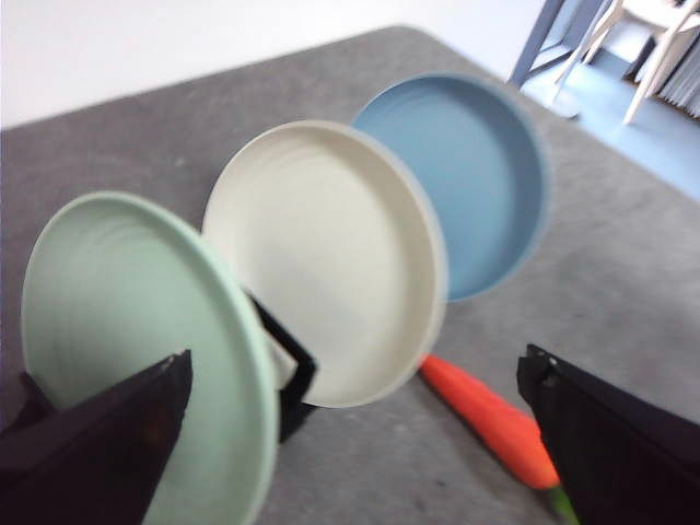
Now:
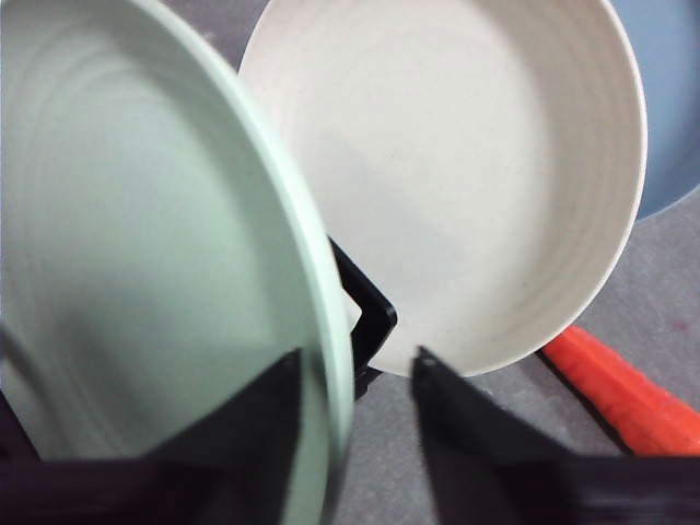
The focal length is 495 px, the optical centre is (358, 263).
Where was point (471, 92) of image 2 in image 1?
[358, 220]
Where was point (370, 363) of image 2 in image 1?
[304, 401]
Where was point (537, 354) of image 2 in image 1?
[429, 388]
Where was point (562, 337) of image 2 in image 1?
[444, 374]
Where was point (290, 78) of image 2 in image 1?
[243, 208]
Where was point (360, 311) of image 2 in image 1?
[297, 363]
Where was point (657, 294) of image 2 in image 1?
[518, 340]
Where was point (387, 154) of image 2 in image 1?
[310, 257]
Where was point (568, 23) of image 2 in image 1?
[402, 187]
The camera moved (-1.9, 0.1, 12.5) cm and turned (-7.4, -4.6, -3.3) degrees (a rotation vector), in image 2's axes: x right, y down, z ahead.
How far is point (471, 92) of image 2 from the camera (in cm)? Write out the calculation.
In image 1: (358, 220)
Lens distortion: small
Without the rotation = (358, 220) rotated by (7.4, 4.6, 3.3) degrees = (403, 155)
Disparity in x = 403 − 471 = -68 px
Pixels from centre = 403 − 358 = 45 px
Depth = (focal length × move right − pixels from centre × move ahead) / disparity = (495 × (-1.9) − 45 × 12.5) / (-68) = (-940.5 − 562.5) / (-68) = -1503 / (-68) = 22.1 cm
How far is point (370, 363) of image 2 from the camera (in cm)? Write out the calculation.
In image 1: (304, 401)
Lens distortion: small
Without the rotation = (304, 401) rotated by (7.4, 4.6, 3.3) degrees = (339, 331)
Disparity in y = 331 − 363 = -32 px
Pixels from centre = 331 − 263 = 68 px
Depth = (focal length × move down − pixels from centre × move ahead) / disparity = (495 × 0.1 − 68 × 12.5) / (-32) = (49.5 − 850) / (-32) = -800.5 / (-32) = 25.0 cm
